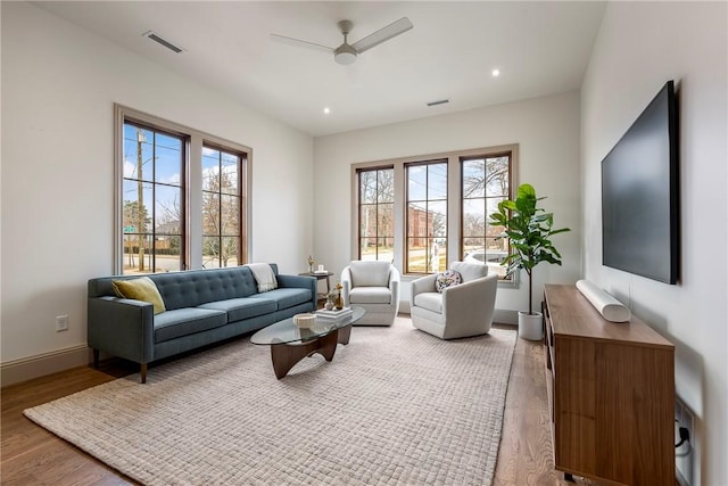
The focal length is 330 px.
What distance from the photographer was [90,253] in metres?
3.00

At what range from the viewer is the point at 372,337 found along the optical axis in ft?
12.4

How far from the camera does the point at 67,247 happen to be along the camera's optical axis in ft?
9.36

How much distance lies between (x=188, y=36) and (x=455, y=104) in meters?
3.28

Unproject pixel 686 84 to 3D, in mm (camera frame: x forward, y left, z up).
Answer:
(1380, -1368, 671)

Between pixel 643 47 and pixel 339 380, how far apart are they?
297cm

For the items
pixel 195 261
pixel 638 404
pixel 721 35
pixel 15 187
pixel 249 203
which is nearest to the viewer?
pixel 721 35

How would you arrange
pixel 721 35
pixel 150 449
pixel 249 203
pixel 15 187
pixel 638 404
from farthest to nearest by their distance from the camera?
1. pixel 249 203
2. pixel 15 187
3. pixel 150 449
4. pixel 638 404
5. pixel 721 35

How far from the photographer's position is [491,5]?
8.53 feet

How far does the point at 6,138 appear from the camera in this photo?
2.49 meters

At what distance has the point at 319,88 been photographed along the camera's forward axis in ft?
13.3

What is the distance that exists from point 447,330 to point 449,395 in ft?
4.15

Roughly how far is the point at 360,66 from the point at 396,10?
933mm

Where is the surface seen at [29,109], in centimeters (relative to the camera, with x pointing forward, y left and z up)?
(262, 269, 107)

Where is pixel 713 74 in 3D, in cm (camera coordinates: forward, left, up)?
(118, -127, 61)

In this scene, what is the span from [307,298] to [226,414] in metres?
2.29

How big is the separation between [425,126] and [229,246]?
3.42 m

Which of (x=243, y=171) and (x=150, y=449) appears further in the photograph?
(x=243, y=171)

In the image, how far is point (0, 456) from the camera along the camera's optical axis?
67.6 inches

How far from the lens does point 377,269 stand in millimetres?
4746

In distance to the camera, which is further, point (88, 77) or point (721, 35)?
point (88, 77)

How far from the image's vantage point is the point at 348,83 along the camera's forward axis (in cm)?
394

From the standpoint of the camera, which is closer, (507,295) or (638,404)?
(638,404)
